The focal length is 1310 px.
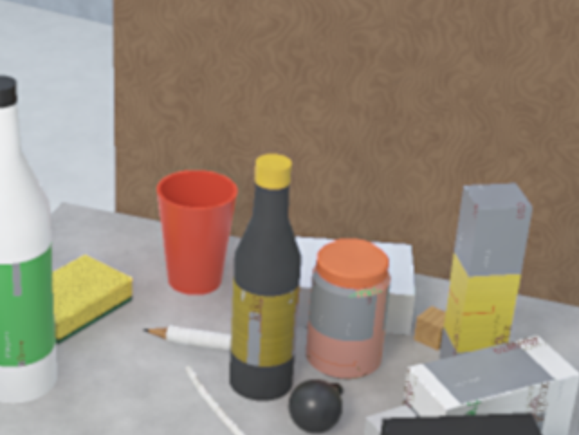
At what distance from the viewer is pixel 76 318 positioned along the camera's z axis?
4.137 feet

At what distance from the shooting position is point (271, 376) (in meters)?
1.187

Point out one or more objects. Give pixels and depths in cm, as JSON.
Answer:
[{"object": "bottle", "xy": [266, 291], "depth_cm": 113.9}, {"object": "cup", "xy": [195, 228], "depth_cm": 129.2}]

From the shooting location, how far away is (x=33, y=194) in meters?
1.093

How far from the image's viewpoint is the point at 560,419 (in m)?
1.161

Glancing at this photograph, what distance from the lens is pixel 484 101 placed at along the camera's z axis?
1.487 metres

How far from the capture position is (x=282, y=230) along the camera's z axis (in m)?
1.127

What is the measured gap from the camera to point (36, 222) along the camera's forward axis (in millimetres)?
1096
